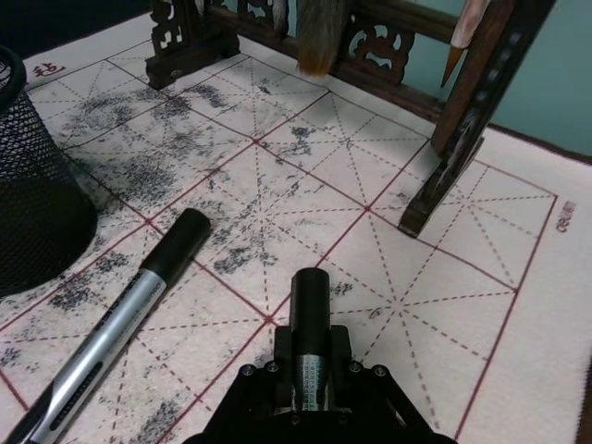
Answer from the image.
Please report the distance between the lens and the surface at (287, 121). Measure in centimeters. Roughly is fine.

The depth is 29 centimeters.

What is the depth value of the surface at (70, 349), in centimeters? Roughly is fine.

Approximately 17 centimeters.

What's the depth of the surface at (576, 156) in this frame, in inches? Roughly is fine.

About 11 inches from the camera.

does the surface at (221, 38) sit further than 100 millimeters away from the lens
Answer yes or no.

yes

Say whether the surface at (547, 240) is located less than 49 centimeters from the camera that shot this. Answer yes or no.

yes

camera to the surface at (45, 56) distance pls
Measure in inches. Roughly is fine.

Its depth is about 13 inches.

